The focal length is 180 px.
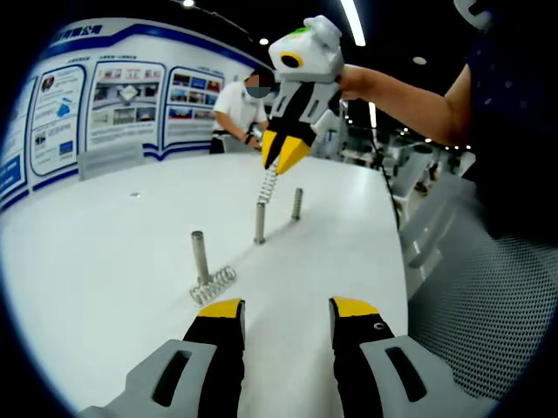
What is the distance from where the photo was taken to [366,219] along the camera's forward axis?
0.39m

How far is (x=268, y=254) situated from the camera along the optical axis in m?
0.24

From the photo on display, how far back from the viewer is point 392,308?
6.26 inches

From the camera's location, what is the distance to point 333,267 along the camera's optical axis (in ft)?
0.74

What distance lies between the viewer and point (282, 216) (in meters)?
0.35

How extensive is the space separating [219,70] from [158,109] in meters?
1.10

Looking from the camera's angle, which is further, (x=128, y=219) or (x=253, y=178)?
(x=253, y=178)

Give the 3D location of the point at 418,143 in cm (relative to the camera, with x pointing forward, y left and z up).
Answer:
(370.2, -361.4, 188.3)

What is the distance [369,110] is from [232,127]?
13.364 ft

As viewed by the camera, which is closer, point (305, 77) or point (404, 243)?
point (305, 77)

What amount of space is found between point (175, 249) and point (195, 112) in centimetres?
247.1

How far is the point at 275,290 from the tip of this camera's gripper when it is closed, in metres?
0.07

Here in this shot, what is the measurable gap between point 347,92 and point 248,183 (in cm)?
40.9

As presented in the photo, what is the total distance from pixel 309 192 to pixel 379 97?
0.34 meters

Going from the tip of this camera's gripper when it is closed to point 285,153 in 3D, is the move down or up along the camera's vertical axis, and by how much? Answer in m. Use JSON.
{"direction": "up", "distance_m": 0.126}

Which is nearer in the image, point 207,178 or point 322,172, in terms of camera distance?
point 207,178

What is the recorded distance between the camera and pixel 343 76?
0.588ft

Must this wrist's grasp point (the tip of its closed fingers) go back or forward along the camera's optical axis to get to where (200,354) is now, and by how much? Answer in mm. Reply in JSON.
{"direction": "back", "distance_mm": 64}

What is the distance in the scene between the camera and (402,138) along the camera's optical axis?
3852mm

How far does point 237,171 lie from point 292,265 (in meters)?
0.59

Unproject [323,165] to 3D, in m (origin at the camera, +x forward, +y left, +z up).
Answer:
(1.151, -0.261, 0.310)

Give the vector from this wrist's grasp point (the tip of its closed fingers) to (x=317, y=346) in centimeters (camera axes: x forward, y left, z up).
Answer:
(0.7, -2.5, -5.1)

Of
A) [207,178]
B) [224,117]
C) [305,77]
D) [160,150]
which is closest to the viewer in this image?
[305,77]

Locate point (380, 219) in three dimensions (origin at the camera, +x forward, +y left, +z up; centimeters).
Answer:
(40.3, -23.4, -1.3)

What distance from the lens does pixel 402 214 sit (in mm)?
954

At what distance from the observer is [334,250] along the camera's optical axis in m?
0.26

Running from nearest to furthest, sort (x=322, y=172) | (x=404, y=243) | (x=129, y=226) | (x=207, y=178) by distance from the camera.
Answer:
(x=129, y=226) < (x=404, y=243) < (x=207, y=178) < (x=322, y=172)
